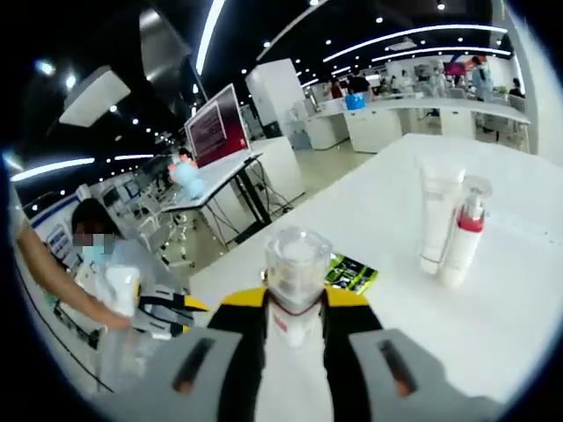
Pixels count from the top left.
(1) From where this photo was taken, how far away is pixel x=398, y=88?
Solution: Relative to the camera, pixel x=398, y=88 sits at a depth of 4.00m.
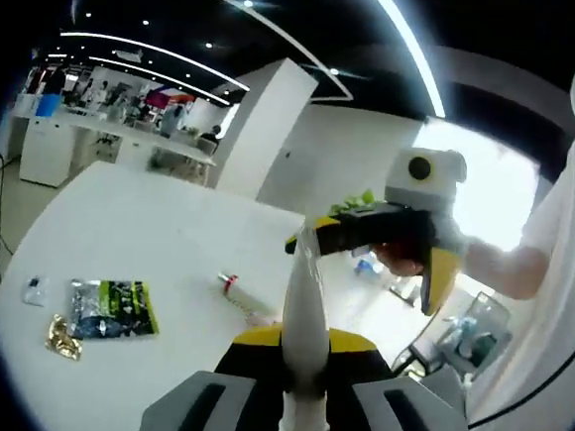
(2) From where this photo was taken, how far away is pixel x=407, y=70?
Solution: Relative to the camera, pixel x=407, y=70 sits at a depth of 1.76m.
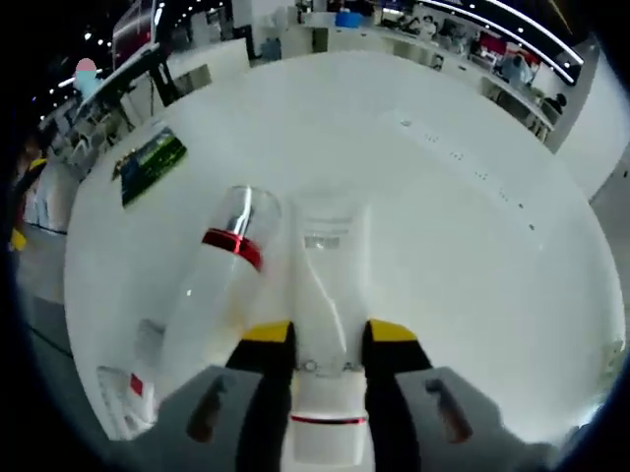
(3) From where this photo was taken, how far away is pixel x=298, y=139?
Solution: Relative to the camera, pixel x=298, y=139 sits at a depth of 0.22m.
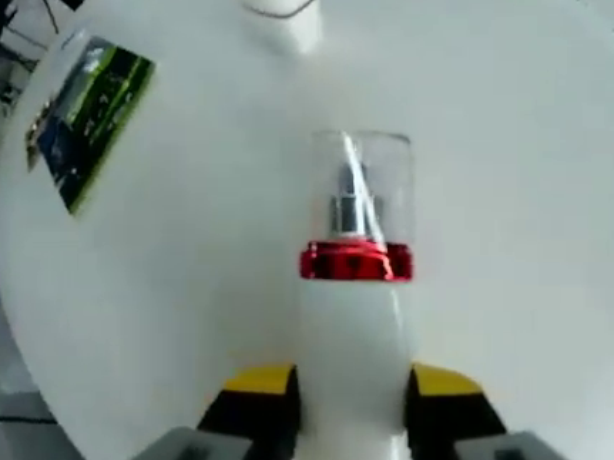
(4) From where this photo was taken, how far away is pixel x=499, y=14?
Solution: Relative to the camera, pixel x=499, y=14 sits at a depth of 0.12m.
